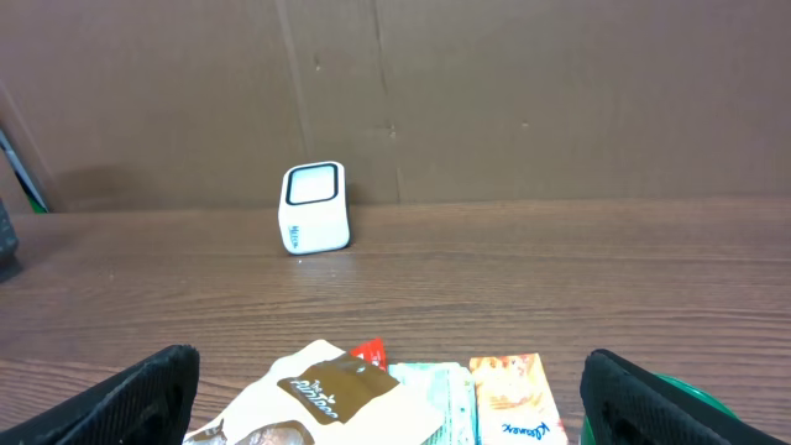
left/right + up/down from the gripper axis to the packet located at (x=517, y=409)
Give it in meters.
0.080 m to the right; 0.147 m down.
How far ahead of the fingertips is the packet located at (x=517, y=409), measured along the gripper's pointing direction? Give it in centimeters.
Approximately 11.3 cm.
